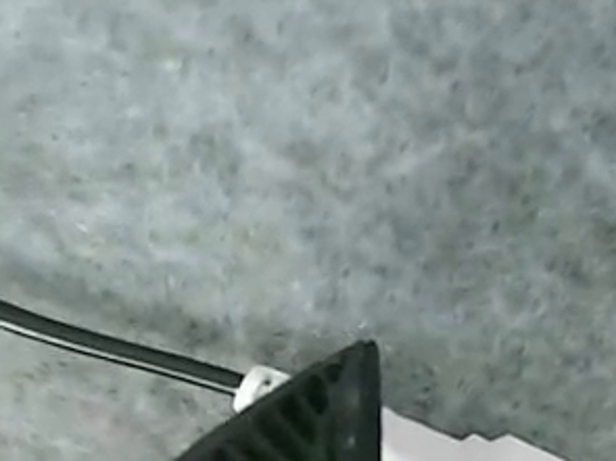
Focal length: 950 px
Query: Please report the distance between the lens and point [28, 295]. (Unit: cm)
Result: 15.0
Query: Need depth of point [441, 309] from the camera. (Unit: cm)
Result: 14.6
Query: Estimate the distance from the camera to point [370, 251]. (Unit: cm)
Result: 14.5
